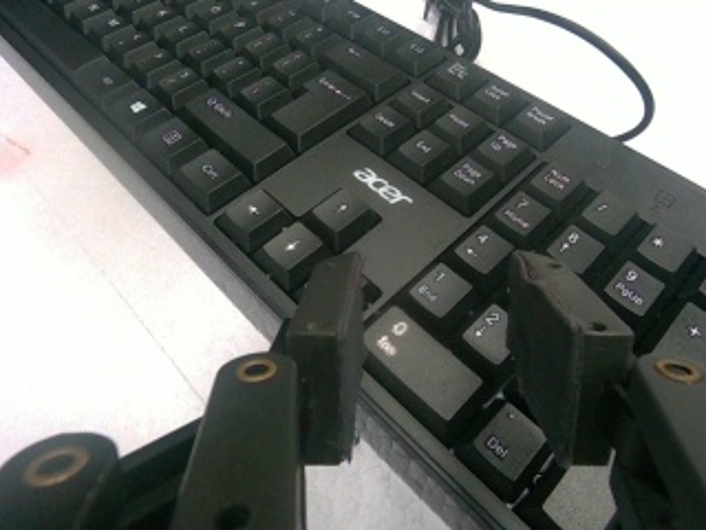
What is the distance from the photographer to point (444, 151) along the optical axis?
0.159 metres

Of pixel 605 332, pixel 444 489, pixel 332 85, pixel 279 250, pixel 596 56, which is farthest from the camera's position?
pixel 596 56

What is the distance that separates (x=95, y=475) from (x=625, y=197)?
15.5 cm

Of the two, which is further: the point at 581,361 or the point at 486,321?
the point at 486,321

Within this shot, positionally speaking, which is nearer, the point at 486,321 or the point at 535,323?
the point at 535,323

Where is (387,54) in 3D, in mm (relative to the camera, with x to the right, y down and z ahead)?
(14, -87, 196)

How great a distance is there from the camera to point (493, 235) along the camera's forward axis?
5.48 inches

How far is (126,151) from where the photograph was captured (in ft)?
0.590

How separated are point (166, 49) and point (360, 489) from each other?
0.191 metres

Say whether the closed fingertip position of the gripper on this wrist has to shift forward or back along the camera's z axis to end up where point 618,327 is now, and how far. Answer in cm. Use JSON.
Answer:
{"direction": "back", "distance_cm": 4.3}

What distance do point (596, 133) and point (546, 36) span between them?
0.335ft

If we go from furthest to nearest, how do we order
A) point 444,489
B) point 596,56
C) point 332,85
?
1. point 596,56
2. point 332,85
3. point 444,489

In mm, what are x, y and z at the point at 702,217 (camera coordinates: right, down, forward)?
(110, -15, 141)

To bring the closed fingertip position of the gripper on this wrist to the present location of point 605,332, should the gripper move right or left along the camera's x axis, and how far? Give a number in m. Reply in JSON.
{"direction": "right", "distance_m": 0.019}

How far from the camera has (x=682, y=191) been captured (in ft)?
0.486

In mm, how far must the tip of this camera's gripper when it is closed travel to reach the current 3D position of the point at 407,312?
22

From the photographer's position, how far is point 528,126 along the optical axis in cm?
16.4

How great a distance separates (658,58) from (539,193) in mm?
148

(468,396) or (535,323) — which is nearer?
(535,323)

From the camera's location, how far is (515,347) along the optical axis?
0.095 metres

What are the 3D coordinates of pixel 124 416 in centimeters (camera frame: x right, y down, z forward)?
(-6.3, 4.2, 13.7)

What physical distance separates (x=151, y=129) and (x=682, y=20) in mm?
276

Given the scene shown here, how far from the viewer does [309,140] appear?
17.0 cm

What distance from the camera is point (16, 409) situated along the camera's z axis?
0.139 m

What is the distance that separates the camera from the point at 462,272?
0.136 m

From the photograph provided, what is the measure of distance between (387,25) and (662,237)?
0.141m

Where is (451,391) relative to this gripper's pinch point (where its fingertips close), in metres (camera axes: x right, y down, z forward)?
(0.005, 0.022, 0.003)
